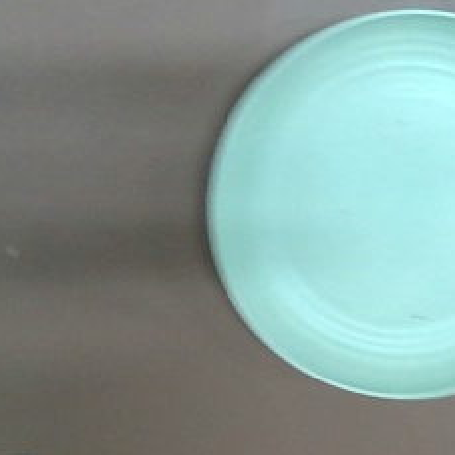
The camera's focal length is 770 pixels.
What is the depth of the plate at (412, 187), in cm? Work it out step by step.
Physical span ≈ 22.5 cm
Edges: (411, 10), (411, 398)
Span in the image = 398 - 10 = 388 px
Depth = focal length × physical span / span in the image = 770 × 22.5 / 388 = 44.7 cm
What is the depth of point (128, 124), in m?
0.442
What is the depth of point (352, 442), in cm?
48.3
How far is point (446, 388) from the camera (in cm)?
45.4
